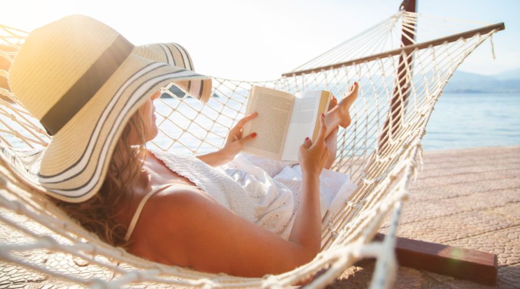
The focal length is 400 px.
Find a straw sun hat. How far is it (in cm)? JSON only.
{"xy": [91, 95], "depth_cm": 70.4}
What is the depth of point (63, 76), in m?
0.699
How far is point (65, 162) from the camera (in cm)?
71.4
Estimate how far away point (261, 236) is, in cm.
77.9
